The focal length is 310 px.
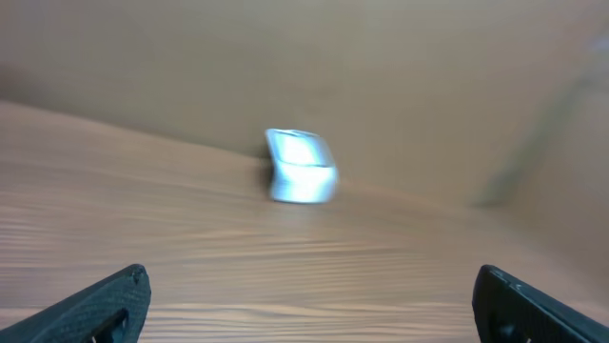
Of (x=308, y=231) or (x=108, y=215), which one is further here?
(x=308, y=231)

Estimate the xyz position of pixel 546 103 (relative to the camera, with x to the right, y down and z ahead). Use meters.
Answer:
(0.688, -0.198, 0.874)

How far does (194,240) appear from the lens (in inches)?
14.67

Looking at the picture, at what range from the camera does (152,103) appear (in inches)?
21.93

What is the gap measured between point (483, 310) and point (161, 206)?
399 mm

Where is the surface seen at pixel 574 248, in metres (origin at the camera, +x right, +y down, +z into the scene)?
(0.740, 0.208, 0.843)

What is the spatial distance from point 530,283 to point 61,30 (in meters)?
0.972

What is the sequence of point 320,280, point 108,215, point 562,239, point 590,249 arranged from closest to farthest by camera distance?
point 108,215
point 320,280
point 590,249
point 562,239

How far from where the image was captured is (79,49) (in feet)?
1.587

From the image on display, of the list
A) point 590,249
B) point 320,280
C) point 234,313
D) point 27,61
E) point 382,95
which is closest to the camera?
point 234,313

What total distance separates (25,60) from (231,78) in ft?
1.023

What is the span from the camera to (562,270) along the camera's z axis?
2.597 ft

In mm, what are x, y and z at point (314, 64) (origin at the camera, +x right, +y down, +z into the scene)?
(17, -214, 610)

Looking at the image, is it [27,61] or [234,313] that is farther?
[27,61]

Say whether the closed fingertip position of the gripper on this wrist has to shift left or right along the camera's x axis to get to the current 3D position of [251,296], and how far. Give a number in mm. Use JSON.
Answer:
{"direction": "left", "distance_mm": 57}

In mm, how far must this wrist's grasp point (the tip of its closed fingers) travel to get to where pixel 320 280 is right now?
321

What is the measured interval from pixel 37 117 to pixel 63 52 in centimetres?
10.9

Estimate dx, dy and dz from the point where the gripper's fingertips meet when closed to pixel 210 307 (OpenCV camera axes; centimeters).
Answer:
(-9.2, 9.8, 20.6)

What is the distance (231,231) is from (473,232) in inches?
25.21

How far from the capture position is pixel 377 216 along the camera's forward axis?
0.638 metres

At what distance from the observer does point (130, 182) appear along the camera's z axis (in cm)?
42.2

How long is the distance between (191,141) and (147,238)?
305 millimetres

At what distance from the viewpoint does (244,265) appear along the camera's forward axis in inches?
14.49

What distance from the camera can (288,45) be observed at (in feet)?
1.893

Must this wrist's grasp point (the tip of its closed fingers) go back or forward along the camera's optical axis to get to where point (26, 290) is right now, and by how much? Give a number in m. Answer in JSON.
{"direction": "forward", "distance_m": 0.153}

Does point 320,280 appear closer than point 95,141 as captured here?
Yes

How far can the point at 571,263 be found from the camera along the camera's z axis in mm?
842
